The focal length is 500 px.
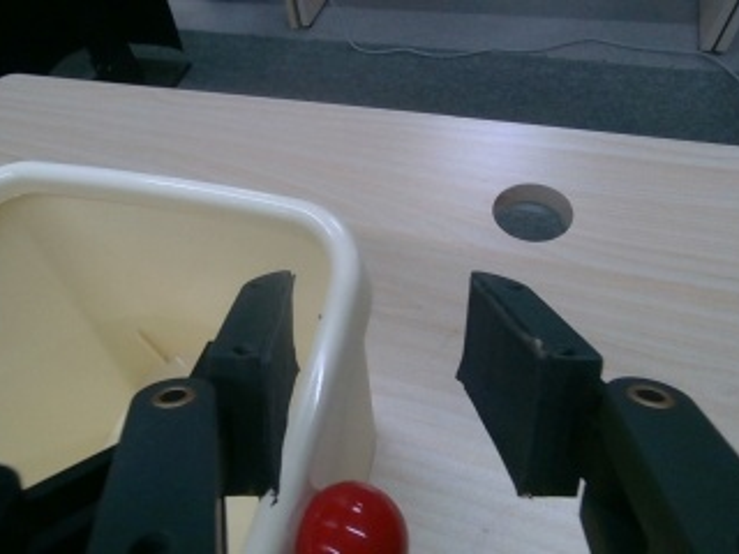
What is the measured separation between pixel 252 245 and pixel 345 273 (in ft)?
0.168

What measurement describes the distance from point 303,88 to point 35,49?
0.727 metres

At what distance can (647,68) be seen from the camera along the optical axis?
4.578 feet

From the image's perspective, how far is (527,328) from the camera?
3.13 inches

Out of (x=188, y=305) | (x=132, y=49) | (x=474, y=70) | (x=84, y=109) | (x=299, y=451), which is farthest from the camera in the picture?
(x=132, y=49)

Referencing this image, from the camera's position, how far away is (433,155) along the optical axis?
373mm

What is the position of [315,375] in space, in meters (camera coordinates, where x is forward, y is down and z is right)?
(0.123, 0.024, -0.014)

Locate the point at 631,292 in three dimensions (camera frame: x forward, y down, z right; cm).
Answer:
(29.6, 0.9, 14.9)

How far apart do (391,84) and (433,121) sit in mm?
1127

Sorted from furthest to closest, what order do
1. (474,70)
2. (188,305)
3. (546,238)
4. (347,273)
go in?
(474,70)
(546,238)
(188,305)
(347,273)

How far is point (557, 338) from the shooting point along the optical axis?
7.7 centimetres

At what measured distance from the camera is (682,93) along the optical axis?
1326 mm

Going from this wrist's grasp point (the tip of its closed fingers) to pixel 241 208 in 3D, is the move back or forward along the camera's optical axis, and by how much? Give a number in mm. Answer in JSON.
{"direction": "forward", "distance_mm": 48}

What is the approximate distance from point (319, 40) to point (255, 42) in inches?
8.61

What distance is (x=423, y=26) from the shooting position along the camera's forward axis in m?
1.589

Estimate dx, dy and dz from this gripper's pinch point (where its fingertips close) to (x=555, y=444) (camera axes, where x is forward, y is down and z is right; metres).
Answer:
(-0.037, 0.018, 0.026)

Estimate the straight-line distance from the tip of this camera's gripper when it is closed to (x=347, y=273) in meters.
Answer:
0.028

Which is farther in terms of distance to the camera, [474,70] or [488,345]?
[474,70]

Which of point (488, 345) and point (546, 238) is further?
point (546, 238)

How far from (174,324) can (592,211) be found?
26.3 cm

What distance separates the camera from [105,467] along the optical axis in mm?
61

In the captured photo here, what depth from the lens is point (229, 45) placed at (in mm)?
1623

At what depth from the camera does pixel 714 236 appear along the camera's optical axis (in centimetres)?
31.3

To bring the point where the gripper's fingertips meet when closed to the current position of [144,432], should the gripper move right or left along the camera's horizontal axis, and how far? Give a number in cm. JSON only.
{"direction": "left", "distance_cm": 2.8}

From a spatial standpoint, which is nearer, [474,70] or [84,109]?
[84,109]

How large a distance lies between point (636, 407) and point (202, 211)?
0.465ft

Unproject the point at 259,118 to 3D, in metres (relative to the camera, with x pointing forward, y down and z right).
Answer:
(0.416, -0.133, -0.093)
